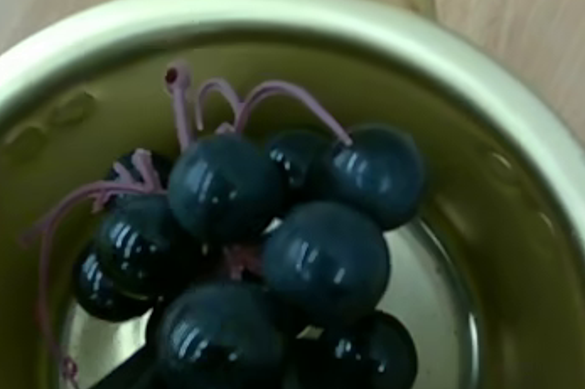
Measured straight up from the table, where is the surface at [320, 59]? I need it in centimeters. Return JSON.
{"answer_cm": 6.4}

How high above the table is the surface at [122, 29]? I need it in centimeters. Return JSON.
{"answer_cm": 7.1}

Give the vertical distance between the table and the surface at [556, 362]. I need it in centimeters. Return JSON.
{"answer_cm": 4.9}

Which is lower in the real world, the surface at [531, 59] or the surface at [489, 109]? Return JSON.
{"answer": "surface at [531, 59]"}

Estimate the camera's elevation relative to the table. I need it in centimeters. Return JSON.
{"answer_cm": 19.8}

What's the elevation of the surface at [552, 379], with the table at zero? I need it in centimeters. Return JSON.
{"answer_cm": 4.7}

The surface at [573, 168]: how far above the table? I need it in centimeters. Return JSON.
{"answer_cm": 7.2}

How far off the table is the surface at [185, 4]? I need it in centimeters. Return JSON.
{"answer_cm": 7.2}

